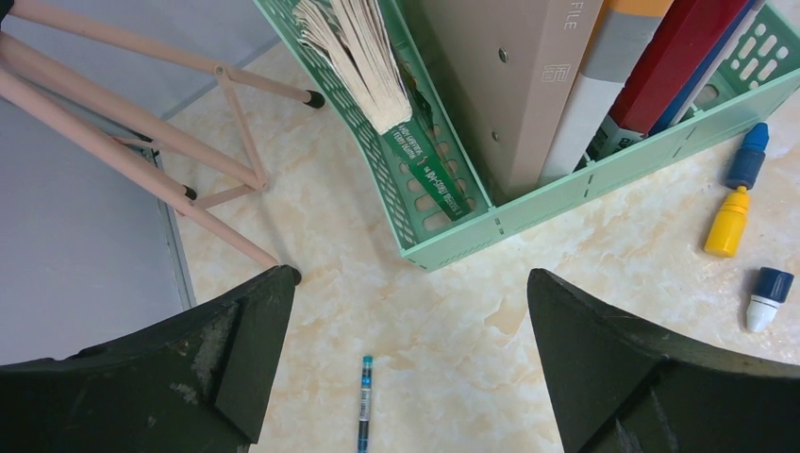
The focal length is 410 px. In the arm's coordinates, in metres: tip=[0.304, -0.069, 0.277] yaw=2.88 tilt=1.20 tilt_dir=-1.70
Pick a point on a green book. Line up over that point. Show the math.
Green book: pixel (345, 33)
Where the gripper would land: (495, 326)
Error right in the image ≈ -0.057 m
Error up in the image ≈ 0.169 m
Image right, in the arm's axes = (cos(yaw), sin(yaw)) = (cos(2.88), sin(2.88)) = (-0.966, 0.259)
Image up, in the arm's axes = (-sin(yaw), cos(yaw)) = (-0.259, -0.966)
Move = error right × image right + error up × image up = -0.057 × (-0.966, 0.259) + 0.169 × (-0.259, -0.966) = (0.011, -0.178) m
Target = tip + move = (0.304, -0.069) + (0.011, -0.178) = (0.315, -0.247) m
Length of the move = √(0.011² + (-0.178)²) = 0.178 m
Lined up to begin with (within 0.02 m)? 0.178 ≥ 0.02, so no
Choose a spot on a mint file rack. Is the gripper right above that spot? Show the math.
Mint file rack: pixel (774, 58)
Where the gripper would land: (495, 326)
Error right in the image ≈ 0.230 m
Error up in the image ≈ 0.189 m
Image right, in the arm's axes = (cos(yaw), sin(yaw)) = (cos(2.88), sin(2.88)) = (-0.966, 0.259)
Image up, in the arm's axes = (-sin(yaw), cos(yaw)) = (-0.259, -0.966)
Move = error right × image right + error up × image up = 0.230 × (-0.966, 0.259) + 0.189 × (-0.259, -0.966) = (-0.271, -0.123) m
Target = tip + move = (0.304, -0.069) + (-0.271, -0.123) = (0.033, -0.192) m
Length of the move = √((-0.271)² + (-0.123)²) = 0.298 m
Lined up (within 0.02 m)? 0.298 ≥ 0.02, so no
